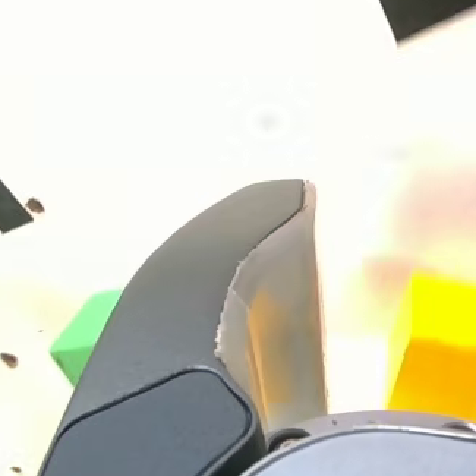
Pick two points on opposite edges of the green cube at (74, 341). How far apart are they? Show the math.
Physical size ≈ 3.8 cm
Edge pixels: (61, 368), (99, 293)
Apparent size = √((99 − 61)² + (368 − 293)²) = 84 px
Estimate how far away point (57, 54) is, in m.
0.204
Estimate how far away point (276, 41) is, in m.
0.189
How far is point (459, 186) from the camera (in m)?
0.206
